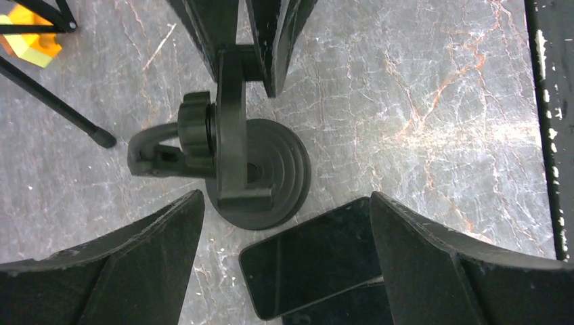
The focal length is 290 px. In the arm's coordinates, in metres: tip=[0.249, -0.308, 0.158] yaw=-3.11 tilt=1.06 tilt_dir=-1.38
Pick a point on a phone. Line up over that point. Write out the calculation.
Phone: pixel (315, 261)
Where the gripper would land: (287, 200)
Error right in the picture ≈ -0.014 m, ignoring height (the point only appears right of the landing spot because of the viewpoint)
Error up in the picture ≈ -0.053 m
Picture right, in the arm's axes = (cos(yaw), sin(yaw)) = (cos(-3.11), sin(-3.11)) = (-1.000, -0.032)
Picture up, in the arm's axes = (-sin(yaw), cos(yaw)) = (0.032, -1.000)
Move = error right × picture right + error up × picture up = -0.014 × (-1.000, -0.032) + (-0.053) × (0.032, -1.000) = (0.012, 0.053) m
New position = tip + move = (0.249, -0.308) + (0.012, 0.053) = (0.261, -0.255) m
Distance to move = √(0.012² + 0.053²) = 0.054 m
Lined up before moving (within 0.02 m)? 0.054 ≥ 0.02, so no
